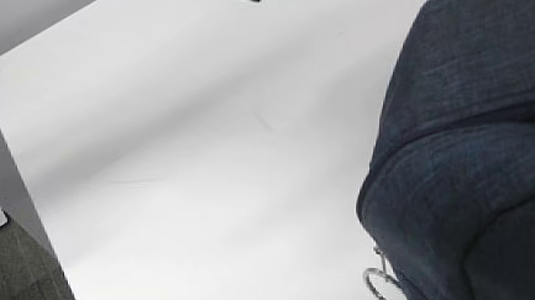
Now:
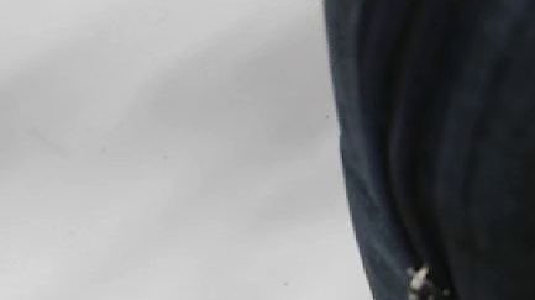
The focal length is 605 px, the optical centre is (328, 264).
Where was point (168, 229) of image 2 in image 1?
[315, 196]
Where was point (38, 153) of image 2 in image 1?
[248, 132]
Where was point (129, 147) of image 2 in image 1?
[301, 136]
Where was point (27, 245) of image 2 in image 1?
[237, 192]
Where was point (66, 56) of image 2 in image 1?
[271, 58]
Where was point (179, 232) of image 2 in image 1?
[320, 199]
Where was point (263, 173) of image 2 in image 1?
hidden
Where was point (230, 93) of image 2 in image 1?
[370, 106]
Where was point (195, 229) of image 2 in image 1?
[330, 199]
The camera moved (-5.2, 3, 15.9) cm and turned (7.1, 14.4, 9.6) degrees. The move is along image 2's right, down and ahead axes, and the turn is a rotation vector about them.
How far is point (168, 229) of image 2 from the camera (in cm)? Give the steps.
Same point in image 1: (315, 196)
Lens distortion: small
With the camera's turn undone = (315, 196) rotated by (-7.1, -14.4, -9.6) degrees = (154, 286)
Shift in y = 286 − 229 = 57 px
Pixels from centre = 286 − 264 = 22 px
Depth = (focal length × move down − pixels from centre × move ahead) / shift = (605 × 3 − 22 × 15.9) / 57 = (1815 − 349.8) / 57 = 1465.2 / 57 = 25.7 cm
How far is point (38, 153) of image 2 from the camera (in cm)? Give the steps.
Same point in image 1: (248, 132)
Lens distortion: small
With the camera's turn undone = (248, 132) rotated by (-7.1, -14.4, -9.6) degrees = (72, 231)
Shift in y = 231 − 153 = 78 px
Pixels from centre = 231 − 264 = -33 px
Depth = (focal length × move down − pixels from centre × move ahead) / shift = (605 × 3 − (-33) × 15.9) / 78 = (1815 − (-524.7)) / 78 = 2339.7 / 78 = 30.0 cm
